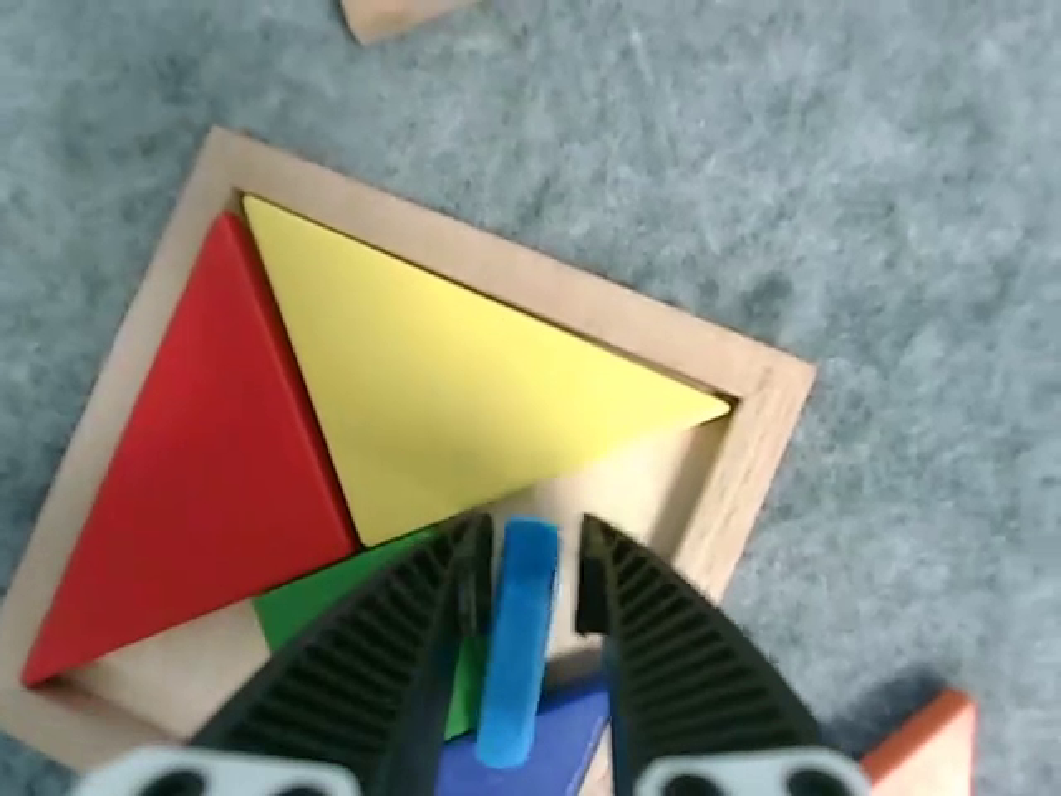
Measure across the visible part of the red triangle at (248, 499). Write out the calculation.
Physical span ~ 4.8 cm
Opposite edges: (118, 444), (351, 543)
Span in the image = sqrt((351 - 118)**2 + (543 - 444)**2) = 253 px
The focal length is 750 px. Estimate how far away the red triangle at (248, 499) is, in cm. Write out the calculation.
Depth = focal length * physical span / span in the image = 750 * 4.8 / 253 = 14.2 cm
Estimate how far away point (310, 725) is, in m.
0.08
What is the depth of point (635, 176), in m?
0.14
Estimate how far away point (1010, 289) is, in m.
0.13
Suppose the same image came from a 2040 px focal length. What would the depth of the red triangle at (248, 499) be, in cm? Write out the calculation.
Depth = focal length * physical span / span in the image = 2040 * 4.8 / 253 = 38.7 cm
